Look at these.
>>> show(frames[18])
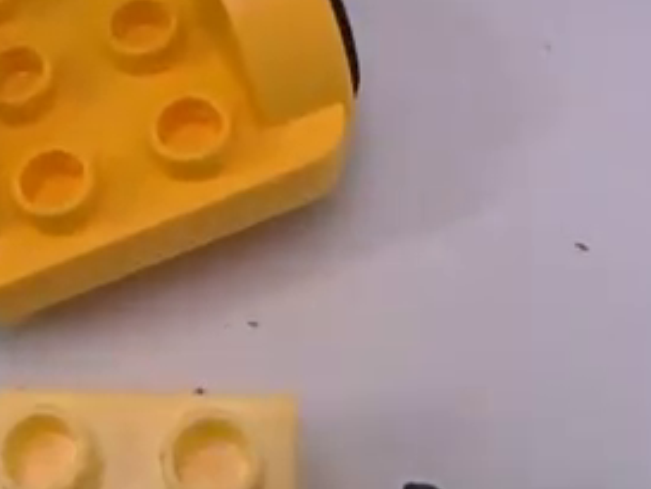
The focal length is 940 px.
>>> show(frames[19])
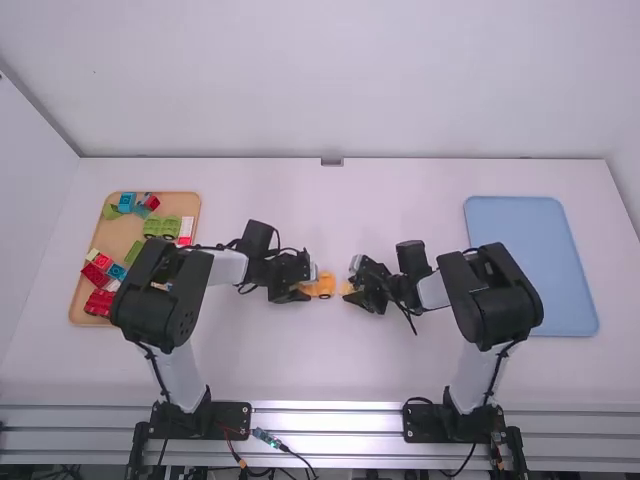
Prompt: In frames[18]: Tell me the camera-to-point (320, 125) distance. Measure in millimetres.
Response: 108 mm

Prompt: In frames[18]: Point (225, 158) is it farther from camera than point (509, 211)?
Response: Nope

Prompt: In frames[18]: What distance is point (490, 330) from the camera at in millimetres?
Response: 120 mm

